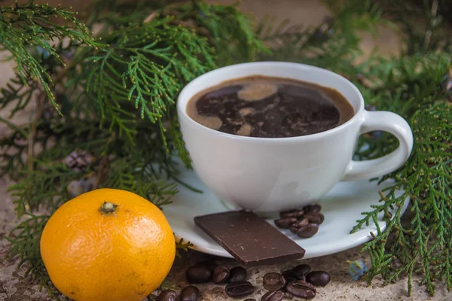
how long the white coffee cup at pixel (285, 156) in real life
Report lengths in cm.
11.4
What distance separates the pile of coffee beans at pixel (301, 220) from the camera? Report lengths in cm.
40.8
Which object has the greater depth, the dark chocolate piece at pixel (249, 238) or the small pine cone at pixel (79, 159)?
small pine cone
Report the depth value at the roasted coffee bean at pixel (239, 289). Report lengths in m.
0.380
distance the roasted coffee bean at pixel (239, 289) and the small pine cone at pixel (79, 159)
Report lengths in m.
0.130
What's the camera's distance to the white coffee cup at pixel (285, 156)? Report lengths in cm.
39.0
